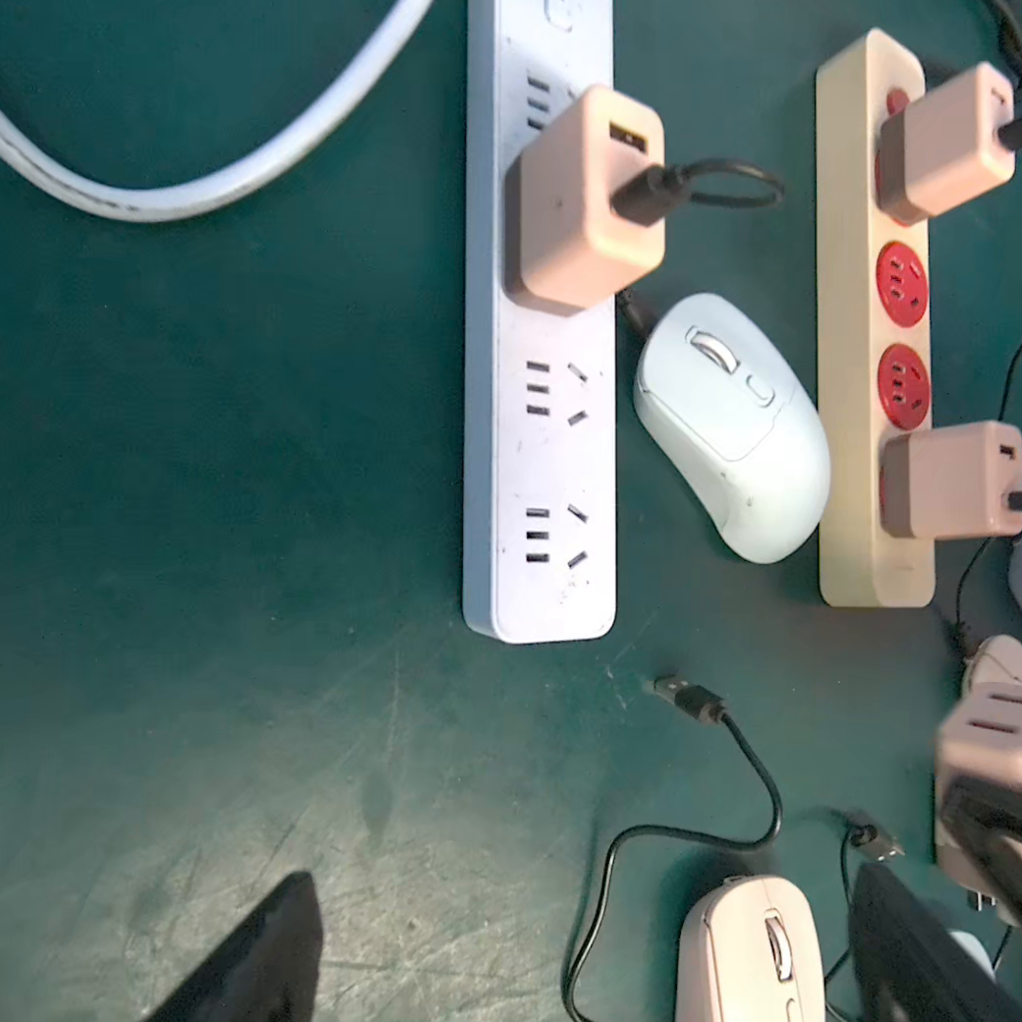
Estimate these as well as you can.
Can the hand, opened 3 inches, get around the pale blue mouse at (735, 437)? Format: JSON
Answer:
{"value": true}
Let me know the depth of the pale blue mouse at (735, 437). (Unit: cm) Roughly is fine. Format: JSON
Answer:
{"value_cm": 24}
